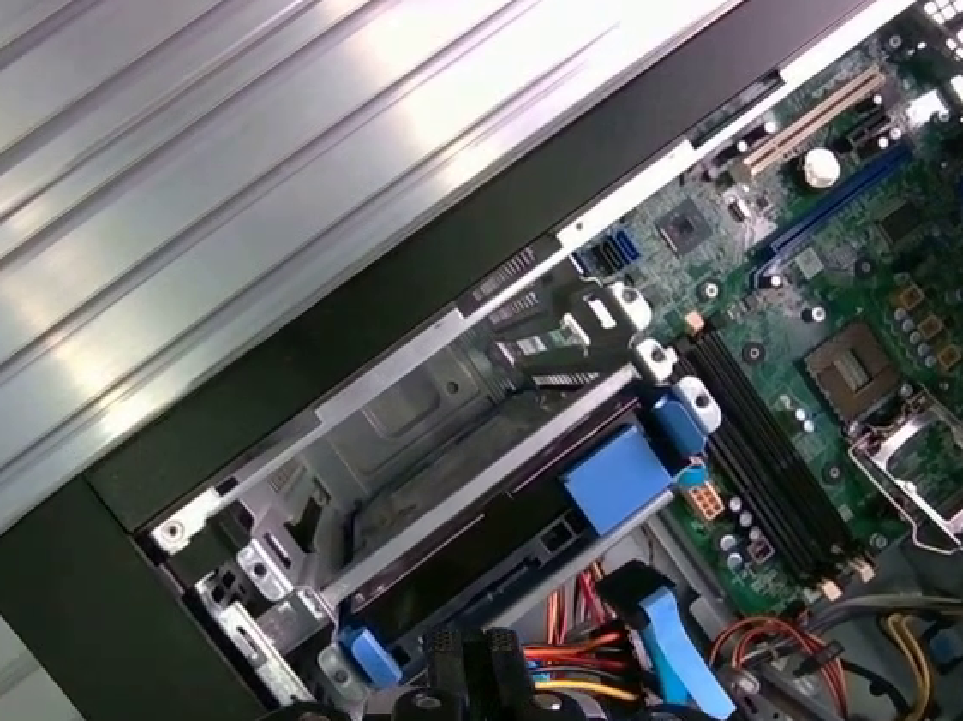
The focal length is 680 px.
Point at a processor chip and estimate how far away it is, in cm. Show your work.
Pixel: (854, 374)
Edge pixels: (831, 339), (876, 406)
Span in pixels = sqrt((876 - 831)^2 + (406 - 339)^2) = 81 px
Actual span: about 4.2 cm
Depth = focal length * actual span / span in pixels = 680 * 4.2 / 81 = 35.3 cm
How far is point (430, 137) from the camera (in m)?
0.342
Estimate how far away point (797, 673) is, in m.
0.308
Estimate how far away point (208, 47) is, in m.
0.330
